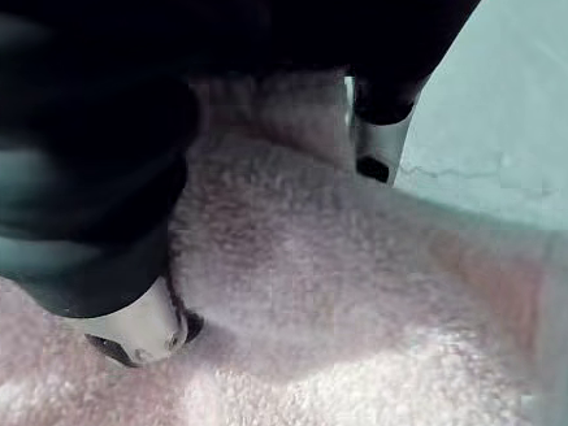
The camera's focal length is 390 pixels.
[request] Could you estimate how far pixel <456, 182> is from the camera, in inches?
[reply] 8.2 in
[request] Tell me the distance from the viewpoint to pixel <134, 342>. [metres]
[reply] 0.074 m
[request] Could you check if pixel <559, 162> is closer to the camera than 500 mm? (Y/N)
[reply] Y
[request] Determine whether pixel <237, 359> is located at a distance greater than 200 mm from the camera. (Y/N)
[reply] N
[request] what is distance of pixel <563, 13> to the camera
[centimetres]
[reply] 27.6 cm
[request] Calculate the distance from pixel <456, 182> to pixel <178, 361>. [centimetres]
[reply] 16.8 cm
